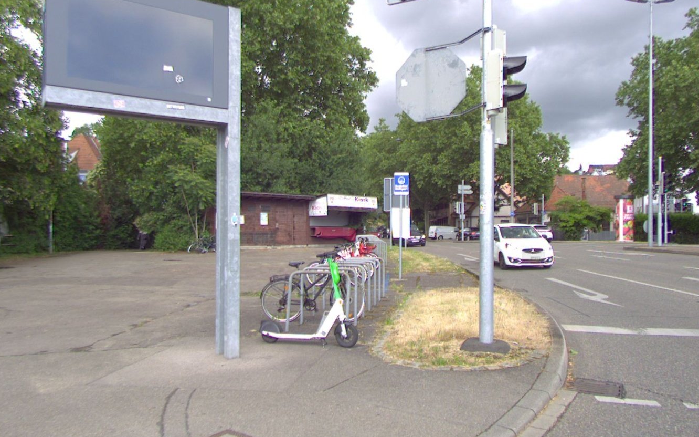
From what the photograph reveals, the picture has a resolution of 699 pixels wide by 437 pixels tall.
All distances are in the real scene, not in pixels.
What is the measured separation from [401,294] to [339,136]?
74.6ft

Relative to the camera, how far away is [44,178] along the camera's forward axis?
23304 mm

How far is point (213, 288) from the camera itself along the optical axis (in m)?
13.3

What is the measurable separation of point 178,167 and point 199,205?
7.79 feet

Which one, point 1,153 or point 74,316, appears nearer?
point 74,316

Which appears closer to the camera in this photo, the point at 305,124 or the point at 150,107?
the point at 150,107

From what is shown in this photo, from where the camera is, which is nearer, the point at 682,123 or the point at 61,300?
the point at 61,300

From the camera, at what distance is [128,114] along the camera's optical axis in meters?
5.36

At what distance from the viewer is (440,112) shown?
6.52 metres

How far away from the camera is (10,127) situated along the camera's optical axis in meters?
19.8

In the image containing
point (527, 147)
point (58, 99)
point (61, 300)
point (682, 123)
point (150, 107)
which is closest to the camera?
point (58, 99)

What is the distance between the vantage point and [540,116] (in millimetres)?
59964

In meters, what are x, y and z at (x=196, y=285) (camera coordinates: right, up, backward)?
(-4.04, -1.72, -13.55)

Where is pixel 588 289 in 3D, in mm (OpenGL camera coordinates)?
(5437, -1547, -12173)

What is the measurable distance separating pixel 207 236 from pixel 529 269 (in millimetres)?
14933

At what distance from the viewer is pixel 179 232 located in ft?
82.1

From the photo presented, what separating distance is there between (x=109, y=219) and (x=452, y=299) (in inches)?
1148

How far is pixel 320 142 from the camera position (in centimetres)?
3267

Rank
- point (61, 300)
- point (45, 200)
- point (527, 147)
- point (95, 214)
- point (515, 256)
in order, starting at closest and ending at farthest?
point (61, 300) → point (515, 256) → point (45, 200) → point (95, 214) → point (527, 147)

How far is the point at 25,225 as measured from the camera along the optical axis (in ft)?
83.0

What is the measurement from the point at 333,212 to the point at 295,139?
539 cm

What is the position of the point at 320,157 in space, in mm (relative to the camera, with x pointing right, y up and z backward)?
(-1915, 3816, -33652)

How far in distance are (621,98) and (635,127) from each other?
110 inches
